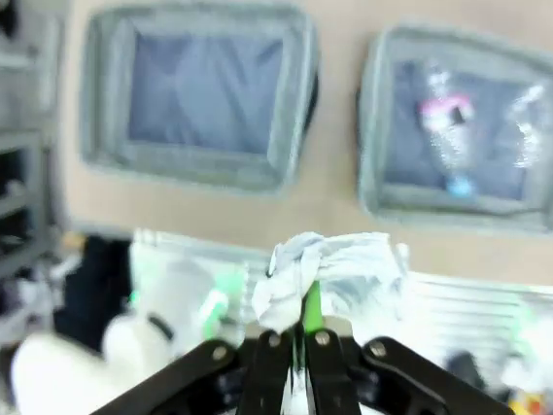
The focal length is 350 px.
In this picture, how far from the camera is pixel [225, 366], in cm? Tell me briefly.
Roughly 9.9 cm from the viewpoint.
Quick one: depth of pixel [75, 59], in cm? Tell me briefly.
45.6 cm.
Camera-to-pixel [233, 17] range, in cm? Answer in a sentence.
It's about 38.5 cm away.
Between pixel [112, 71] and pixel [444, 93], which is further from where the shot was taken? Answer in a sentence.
My answer is pixel [112, 71].
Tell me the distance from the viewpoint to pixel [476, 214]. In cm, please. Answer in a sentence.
It's about 40.1 cm away.
